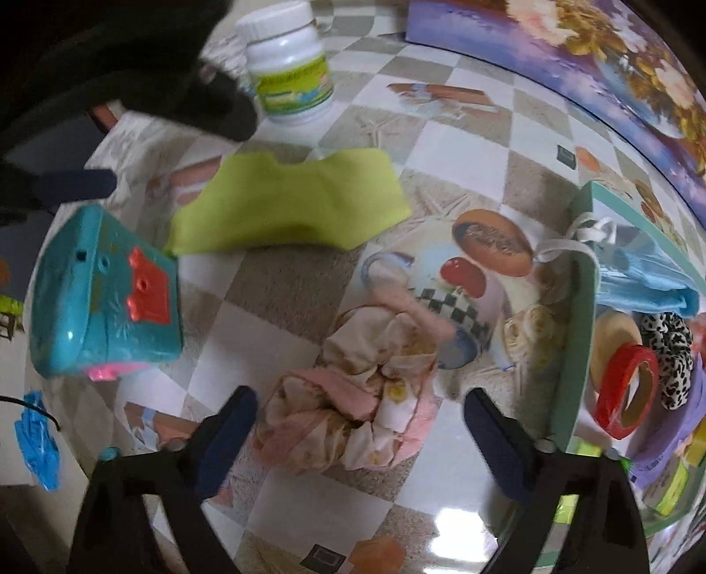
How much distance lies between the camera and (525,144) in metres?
0.156

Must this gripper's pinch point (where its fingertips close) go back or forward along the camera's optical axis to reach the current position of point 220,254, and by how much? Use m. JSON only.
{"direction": "forward", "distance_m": 0.025}

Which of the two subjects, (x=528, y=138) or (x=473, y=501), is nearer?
(x=473, y=501)

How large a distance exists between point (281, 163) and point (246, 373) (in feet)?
0.468

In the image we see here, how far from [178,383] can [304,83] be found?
8.49 inches

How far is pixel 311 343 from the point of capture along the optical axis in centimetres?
13.7

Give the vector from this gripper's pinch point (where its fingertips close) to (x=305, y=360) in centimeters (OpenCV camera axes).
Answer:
(-2.8, -1.1, 0.6)

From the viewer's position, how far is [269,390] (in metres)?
0.133

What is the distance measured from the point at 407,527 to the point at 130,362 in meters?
0.169

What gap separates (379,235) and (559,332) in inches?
4.74

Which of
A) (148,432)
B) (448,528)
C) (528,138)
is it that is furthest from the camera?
(528,138)

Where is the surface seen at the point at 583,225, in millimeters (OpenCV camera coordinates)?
(127, -48, 107)

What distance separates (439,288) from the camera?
0.137m

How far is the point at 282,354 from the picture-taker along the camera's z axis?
0.137 meters

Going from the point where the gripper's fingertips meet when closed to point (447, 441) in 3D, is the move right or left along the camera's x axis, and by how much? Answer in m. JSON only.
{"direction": "right", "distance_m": 0.044}

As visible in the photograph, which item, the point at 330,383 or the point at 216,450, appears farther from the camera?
the point at 330,383

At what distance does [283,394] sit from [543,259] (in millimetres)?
160

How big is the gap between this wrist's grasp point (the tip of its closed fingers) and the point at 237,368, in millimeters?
68

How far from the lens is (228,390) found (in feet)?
0.441

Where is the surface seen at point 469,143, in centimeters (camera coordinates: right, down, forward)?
(8.2, -12.2, 15.9)

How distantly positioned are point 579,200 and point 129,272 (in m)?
0.269

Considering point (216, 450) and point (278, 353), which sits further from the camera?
point (278, 353)

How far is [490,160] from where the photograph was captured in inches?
6.08

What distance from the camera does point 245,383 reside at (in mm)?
134

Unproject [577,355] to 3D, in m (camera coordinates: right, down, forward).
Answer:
(0.111, 0.022, 0.103)

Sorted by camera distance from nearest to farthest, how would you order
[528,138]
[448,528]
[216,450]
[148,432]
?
[216,450] < [448,528] < [148,432] < [528,138]

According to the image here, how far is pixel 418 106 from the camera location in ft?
0.564
